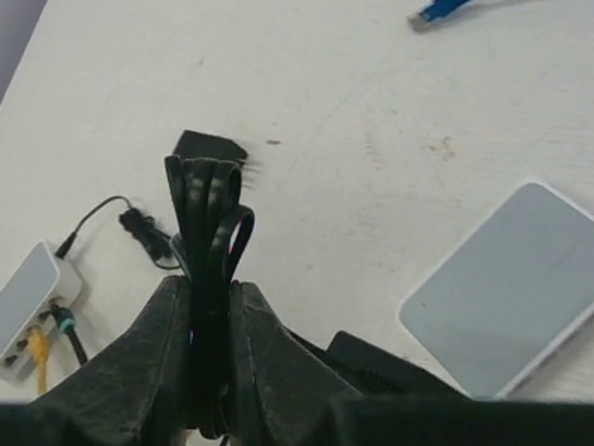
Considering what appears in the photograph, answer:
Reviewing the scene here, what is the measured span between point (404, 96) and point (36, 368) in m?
0.346

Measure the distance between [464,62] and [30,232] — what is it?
0.401m

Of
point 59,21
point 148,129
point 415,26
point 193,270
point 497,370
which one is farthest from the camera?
point 59,21

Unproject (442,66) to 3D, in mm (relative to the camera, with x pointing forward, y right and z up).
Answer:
(422, 90, 99)

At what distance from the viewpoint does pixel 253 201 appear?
1.501 feet

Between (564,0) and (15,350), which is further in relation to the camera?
(15,350)

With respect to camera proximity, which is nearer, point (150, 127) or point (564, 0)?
point (564, 0)

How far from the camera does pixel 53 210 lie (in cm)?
57.2

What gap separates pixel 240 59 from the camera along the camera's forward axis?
0.520 m

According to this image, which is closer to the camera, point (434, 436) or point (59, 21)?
point (434, 436)

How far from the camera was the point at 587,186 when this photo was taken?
1.151 ft

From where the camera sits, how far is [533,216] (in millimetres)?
336

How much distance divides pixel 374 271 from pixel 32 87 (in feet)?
1.537

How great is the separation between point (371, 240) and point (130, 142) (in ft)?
0.831

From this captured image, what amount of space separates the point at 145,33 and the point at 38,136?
0.152 m

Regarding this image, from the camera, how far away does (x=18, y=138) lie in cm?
65.0

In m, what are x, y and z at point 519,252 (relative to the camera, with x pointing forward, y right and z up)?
(0.332, 0.108, -0.014)

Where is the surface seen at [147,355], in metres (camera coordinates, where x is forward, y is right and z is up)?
(0.095, -0.022, -0.020)

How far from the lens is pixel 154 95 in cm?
55.9

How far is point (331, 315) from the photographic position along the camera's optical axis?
394mm

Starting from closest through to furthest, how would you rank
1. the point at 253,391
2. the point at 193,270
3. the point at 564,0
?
1. the point at 253,391
2. the point at 193,270
3. the point at 564,0

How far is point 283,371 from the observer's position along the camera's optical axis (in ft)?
0.296

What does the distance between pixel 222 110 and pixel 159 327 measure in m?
0.417
